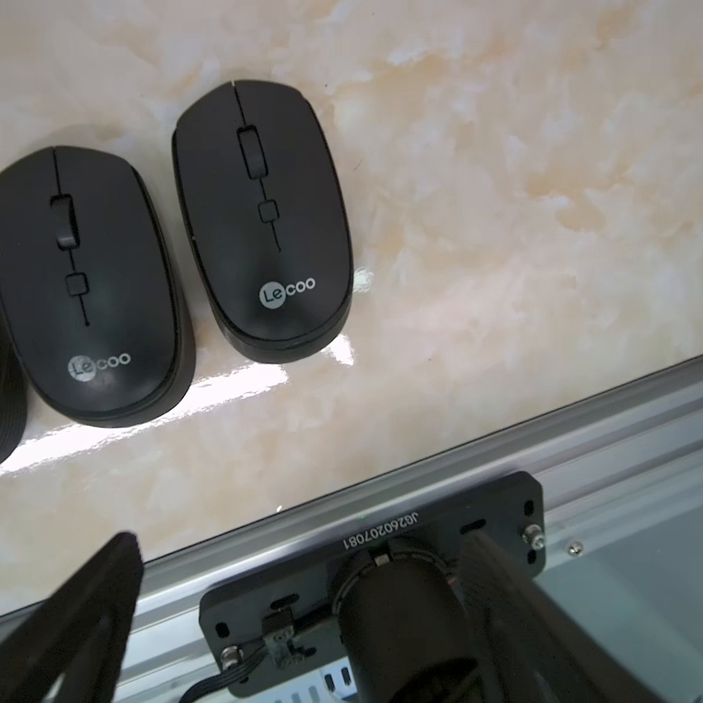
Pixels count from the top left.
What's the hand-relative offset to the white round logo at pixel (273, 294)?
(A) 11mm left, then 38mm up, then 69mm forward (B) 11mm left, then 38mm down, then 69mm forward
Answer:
A
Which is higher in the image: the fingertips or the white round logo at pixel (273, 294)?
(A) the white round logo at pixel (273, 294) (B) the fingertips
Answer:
A
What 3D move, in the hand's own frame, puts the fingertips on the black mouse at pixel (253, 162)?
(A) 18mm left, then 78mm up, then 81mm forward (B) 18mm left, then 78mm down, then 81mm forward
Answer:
A
